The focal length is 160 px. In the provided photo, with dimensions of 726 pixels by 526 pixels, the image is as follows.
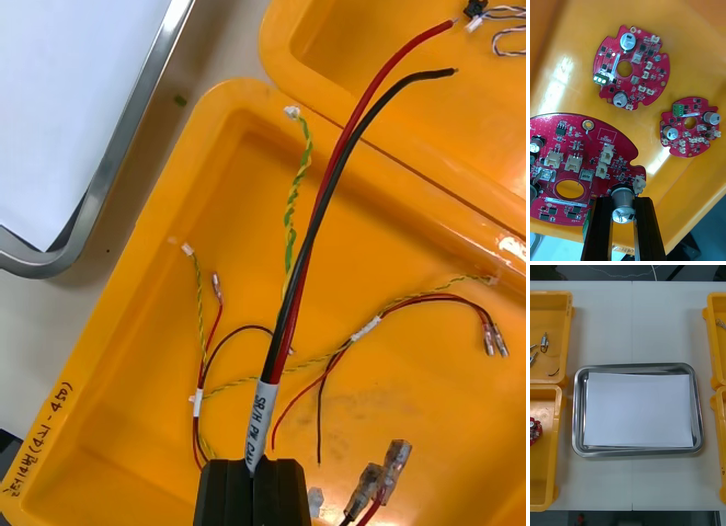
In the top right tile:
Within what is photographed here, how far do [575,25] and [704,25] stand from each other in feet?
0.50

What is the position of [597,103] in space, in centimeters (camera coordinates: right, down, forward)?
(-3.5, -3.0, 21.1)

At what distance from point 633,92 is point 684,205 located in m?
0.20

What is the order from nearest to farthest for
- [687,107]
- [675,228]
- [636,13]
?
1. [636,13]
2. [687,107]
3. [675,228]

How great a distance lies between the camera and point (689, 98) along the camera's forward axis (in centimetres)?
22.2

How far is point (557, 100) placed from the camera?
0.20 metres

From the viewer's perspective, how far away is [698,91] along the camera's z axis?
0.727 ft

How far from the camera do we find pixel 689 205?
24.6 centimetres

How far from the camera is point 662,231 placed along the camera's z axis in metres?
0.27

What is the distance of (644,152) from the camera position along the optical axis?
0.25 meters

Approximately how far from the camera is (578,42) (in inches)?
7.13

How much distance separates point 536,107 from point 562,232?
175 mm

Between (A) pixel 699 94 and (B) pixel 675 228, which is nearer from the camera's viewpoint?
(A) pixel 699 94

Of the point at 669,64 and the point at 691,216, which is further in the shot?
the point at 691,216

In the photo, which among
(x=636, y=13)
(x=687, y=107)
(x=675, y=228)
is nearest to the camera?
(x=636, y=13)

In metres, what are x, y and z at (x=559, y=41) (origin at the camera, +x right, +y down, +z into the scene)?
(-0.073, -0.096, 0.178)

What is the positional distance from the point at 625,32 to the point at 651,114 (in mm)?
107

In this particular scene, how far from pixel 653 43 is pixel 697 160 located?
0.19 m

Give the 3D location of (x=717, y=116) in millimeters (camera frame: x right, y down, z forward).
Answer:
(127, -14, 216)

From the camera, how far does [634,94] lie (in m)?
0.20

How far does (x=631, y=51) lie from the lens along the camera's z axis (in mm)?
184

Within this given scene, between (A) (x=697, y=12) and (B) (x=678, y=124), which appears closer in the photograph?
(A) (x=697, y=12)

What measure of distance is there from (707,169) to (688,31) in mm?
195
